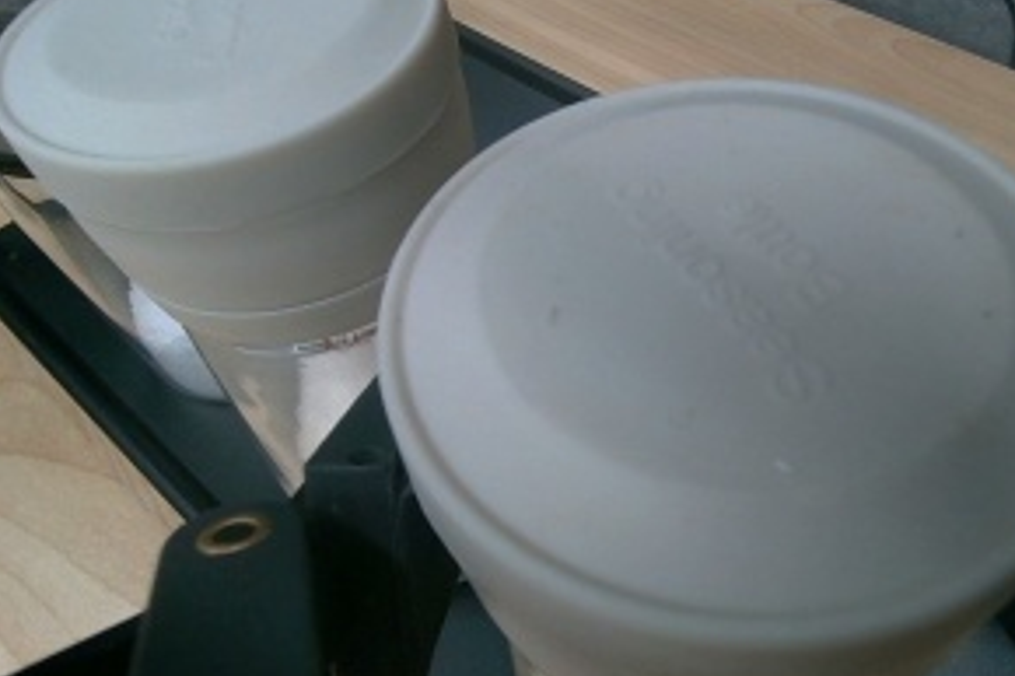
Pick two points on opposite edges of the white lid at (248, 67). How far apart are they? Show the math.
Actual size ≈ 5.2 cm
Opposite edges: (10, 139), (446, 8)
Apparent size = √((446 - 10)² + (139 - 8)²) = 455 px
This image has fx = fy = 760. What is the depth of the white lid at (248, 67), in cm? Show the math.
Distance = focal length × actual size / apparent size = 760 × 5.2 / 455 = 8.7 cm
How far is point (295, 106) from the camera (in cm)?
8.6
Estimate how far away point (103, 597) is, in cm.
19.2
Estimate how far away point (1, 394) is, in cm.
22.9
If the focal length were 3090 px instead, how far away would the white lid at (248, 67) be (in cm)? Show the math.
Distance = focal length × actual size / apparent size = 3090 × 5.2 / 455 = 35.3 cm
